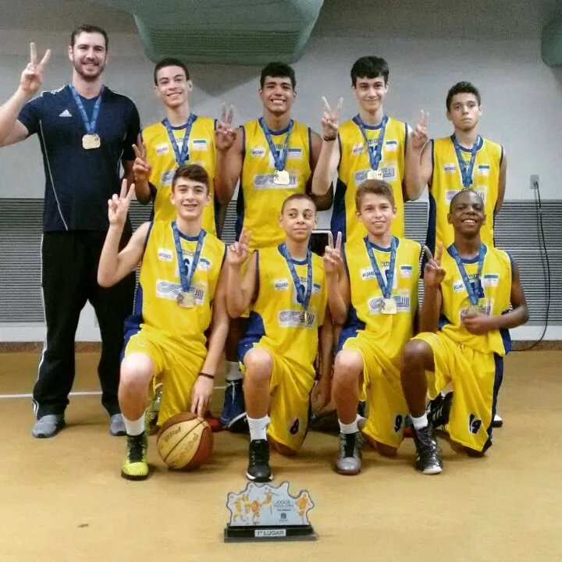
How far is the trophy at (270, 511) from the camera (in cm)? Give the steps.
Edge pixels: (226, 508), (313, 505)
True size ~ 30.6 cm
Size in the image = sqrt((313 - 226)**2 + (508 - 505)**2) = 87 px
Focal length ~ 670 px
Distance from the camera = focal length * true size / size in the image = 670 * 30.6 / 87 = 235.7 cm
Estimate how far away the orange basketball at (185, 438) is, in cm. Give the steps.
Edge pixels: (185, 412), (185, 470)
True size ~ 25.9 cm
Size in the image = 470 - 412 = 58 px
Distance from the camera = focal length * true size / size in the image = 670 * 25.9 / 58 = 299.2 cm
